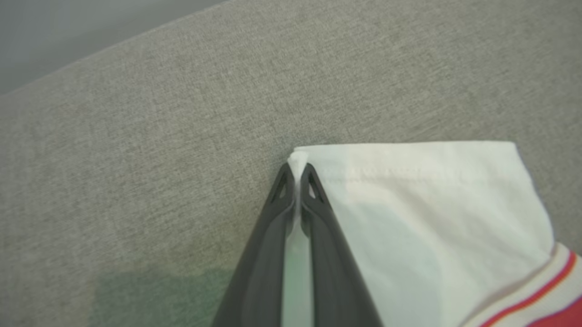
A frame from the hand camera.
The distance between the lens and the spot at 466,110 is 106 mm.
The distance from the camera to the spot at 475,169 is 102 mm.
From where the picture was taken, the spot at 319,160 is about 101 mm away.
